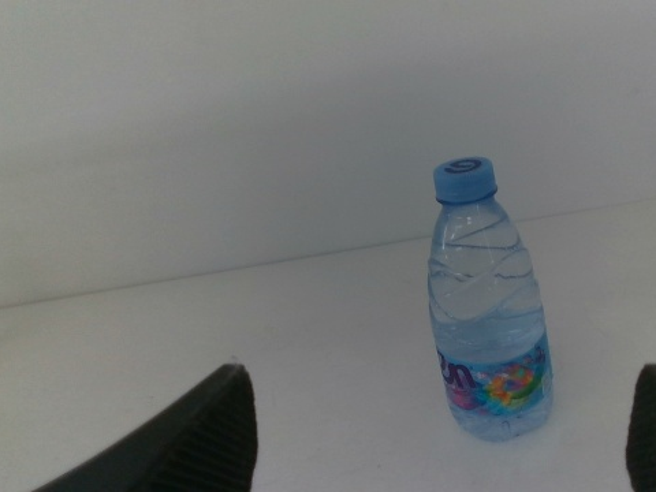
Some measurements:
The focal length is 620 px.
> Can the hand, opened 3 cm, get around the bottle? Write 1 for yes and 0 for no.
0
